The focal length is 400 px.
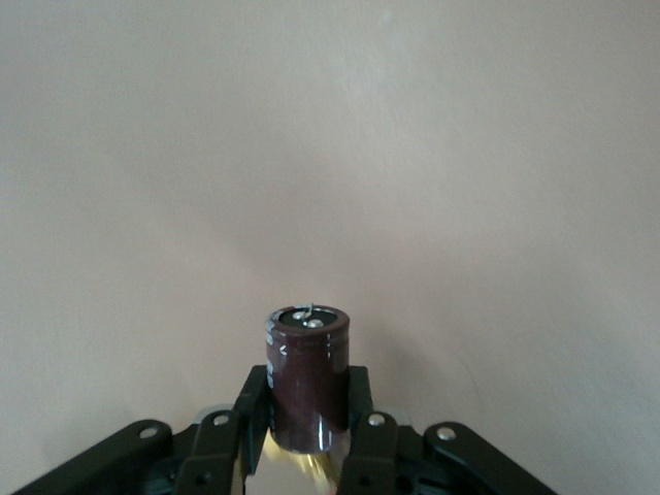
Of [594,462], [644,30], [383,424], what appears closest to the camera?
[383,424]

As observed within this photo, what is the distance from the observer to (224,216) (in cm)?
25.6

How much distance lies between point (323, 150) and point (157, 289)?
149 millimetres

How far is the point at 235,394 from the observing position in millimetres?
266

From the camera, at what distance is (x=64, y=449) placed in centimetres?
31.0

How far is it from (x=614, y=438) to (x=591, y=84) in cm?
18.4

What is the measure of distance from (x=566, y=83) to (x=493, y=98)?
3.5 centimetres

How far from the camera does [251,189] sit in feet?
0.82

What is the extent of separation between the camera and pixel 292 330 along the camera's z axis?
13.2 cm

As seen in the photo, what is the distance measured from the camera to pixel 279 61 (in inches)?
9.32

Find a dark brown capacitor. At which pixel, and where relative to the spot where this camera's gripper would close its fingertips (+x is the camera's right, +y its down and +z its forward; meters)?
[308, 377], offset (0.002, -0.020, -0.031)

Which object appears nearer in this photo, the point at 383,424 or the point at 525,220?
the point at 383,424

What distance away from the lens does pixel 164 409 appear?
0.925 feet

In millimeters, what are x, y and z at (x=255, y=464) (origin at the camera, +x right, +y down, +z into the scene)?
(-26, 71, 132)

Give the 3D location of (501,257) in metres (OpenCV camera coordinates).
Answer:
(0.091, 0.003, 0.215)

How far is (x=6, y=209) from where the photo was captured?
0.991 feet

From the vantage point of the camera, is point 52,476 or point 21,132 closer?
point 52,476

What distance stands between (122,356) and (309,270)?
0.521 ft
